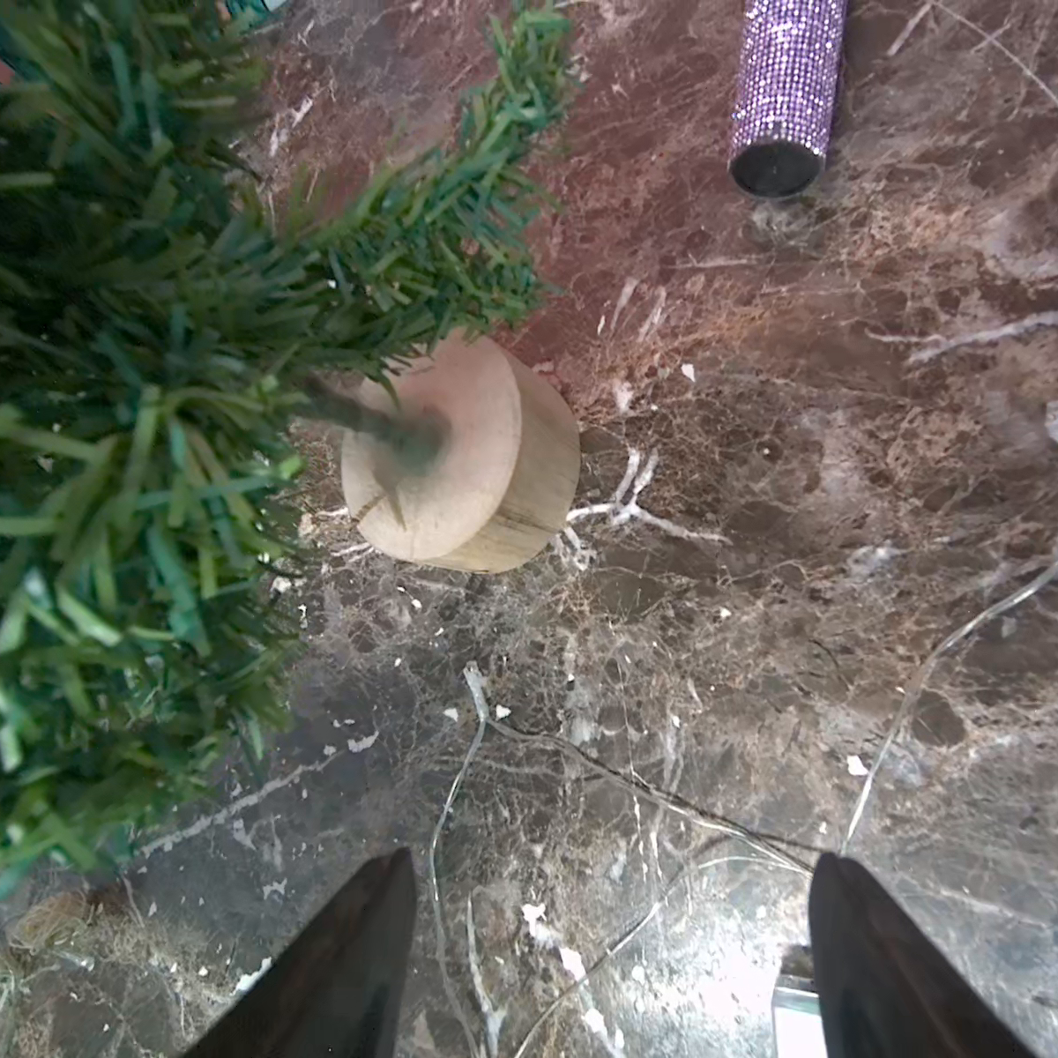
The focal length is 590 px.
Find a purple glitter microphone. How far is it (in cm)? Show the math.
Position in the image: (789, 53)
Endpoints: (738, 91), (834, 102)
Size in the image = sqrt((834 - 738)^2 + (102 - 91)^2) = 97 px
Real size ≈ 3.5 cm
Distance from the camera = focal length * real size / size in the image = 590 * 3.5 / 97 = 21.3 cm
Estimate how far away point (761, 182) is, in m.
0.237
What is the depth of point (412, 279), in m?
0.150
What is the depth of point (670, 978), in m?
0.226
